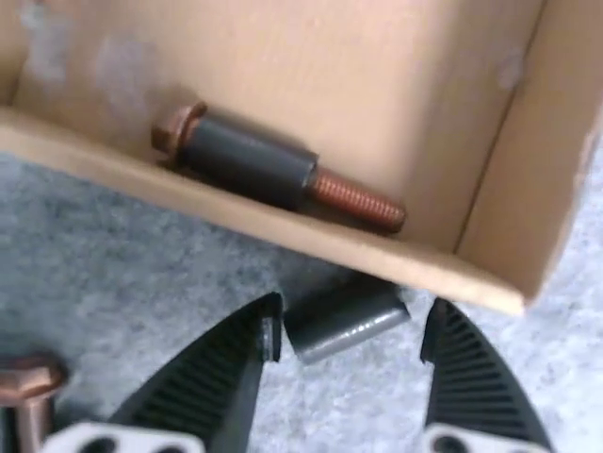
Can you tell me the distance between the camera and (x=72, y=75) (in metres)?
0.135

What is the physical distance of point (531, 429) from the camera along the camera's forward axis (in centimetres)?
7.8

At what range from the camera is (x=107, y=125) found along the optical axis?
135 millimetres

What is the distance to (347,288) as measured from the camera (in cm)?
13.3

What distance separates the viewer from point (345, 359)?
0.448ft

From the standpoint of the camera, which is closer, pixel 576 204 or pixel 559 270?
pixel 576 204

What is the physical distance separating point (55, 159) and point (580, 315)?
149 millimetres

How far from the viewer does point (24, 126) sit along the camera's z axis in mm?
99

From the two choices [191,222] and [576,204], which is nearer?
[576,204]

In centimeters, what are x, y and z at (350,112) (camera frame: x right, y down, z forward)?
(1.2, -3.6, 13.3)

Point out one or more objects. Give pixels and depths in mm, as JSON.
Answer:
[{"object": "loose sleeve", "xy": [330, 332], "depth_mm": 125}, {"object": "cardboard box", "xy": [330, 76], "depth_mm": 132}]

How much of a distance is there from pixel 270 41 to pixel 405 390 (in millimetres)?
118

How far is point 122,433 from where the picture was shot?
0.234 ft

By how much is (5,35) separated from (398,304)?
139mm

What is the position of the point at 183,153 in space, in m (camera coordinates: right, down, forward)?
(-0.037, -0.021, 0.120)

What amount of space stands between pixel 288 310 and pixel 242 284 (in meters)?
0.017

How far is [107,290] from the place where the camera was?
0.460 ft
